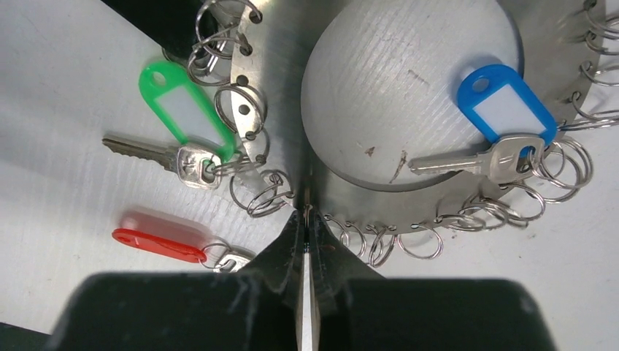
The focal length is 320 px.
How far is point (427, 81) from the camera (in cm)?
12.6
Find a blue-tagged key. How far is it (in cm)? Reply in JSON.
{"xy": [499, 104], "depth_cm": 12.3}
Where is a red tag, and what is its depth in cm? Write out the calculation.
Location: (136, 239)
Opposite edges: (112, 232), (206, 258)
Size in pixels = √((206 − 112)² + (258 − 232)²) = 98 px
Physical size ≈ 5.0 cm
Distance from the camera = focal length × physical size / size in pixels = 320 × 5.0 / 98 = 16.3 cm
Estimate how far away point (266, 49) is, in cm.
11.8
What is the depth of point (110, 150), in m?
0.143
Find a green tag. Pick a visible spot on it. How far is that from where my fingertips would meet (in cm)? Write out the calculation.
Where the fingertips would meet: at (307, 216), depth ≈ 14.9 cm
Green tag: at (181, 106), depth ≈ 13.1 cm
Ahead = object depth − fingertip depth = 13.1 − 14.9 = -1.8 cm
Right of the fingertips ≈ -5.2 cm
Down from the fingertips ≈ -4.8 cm
Distance = √(ahead² + right² + down²) = √((-1.8)² + (-5.2)² + (-4.8)²) = 7.3 cm
